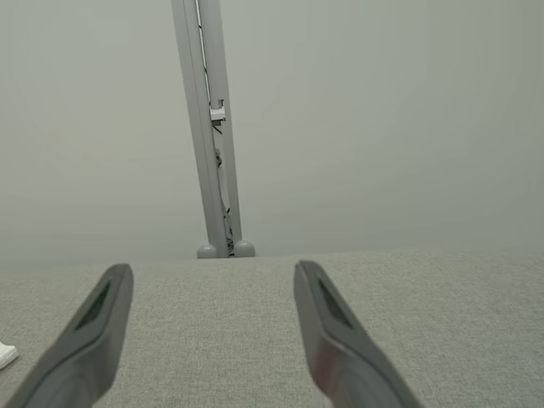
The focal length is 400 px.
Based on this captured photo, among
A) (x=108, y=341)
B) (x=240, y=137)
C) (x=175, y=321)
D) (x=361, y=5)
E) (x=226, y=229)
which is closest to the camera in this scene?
(x=108, y=341)

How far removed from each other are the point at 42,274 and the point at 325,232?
48.4cm

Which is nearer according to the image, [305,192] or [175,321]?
[175,321]

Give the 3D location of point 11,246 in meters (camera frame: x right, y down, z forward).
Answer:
(-0.525, 0.084, 0.736)

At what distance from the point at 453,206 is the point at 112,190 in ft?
1.949

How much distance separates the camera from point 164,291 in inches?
15.36

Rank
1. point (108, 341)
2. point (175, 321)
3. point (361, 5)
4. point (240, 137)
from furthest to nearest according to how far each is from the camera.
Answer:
point (240, 137) > point (361, 5) > point (175, 321) > point (108, 341)

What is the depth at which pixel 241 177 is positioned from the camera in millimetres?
715

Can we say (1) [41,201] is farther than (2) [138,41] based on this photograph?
Yes

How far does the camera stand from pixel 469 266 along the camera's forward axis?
1.405 feet

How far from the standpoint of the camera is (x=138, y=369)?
28.4 cm

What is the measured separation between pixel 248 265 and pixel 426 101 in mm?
403

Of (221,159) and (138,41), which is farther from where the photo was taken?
(221,159)

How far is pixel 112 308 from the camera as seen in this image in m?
0.081

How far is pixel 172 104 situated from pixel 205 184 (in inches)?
5.72

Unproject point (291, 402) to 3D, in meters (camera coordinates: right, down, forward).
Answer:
(0.013, 0.130, 0.257)

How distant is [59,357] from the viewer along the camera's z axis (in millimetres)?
67

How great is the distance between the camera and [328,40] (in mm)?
634

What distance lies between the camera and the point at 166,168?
2.281ft

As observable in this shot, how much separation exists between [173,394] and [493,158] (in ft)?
2.085

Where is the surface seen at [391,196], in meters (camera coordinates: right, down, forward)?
(0.199, -0.011, 0.727)

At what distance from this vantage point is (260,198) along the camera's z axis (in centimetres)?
73.0

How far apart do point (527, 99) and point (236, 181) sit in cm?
45.7
